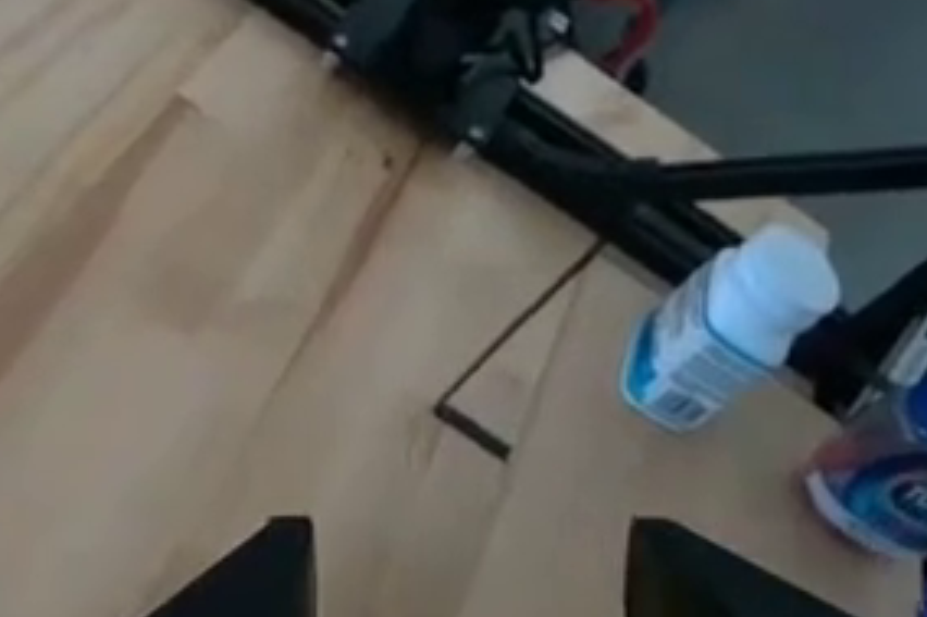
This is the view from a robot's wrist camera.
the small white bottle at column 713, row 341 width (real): 5.0 centimeters
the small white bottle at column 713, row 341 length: 9.5 centimeters
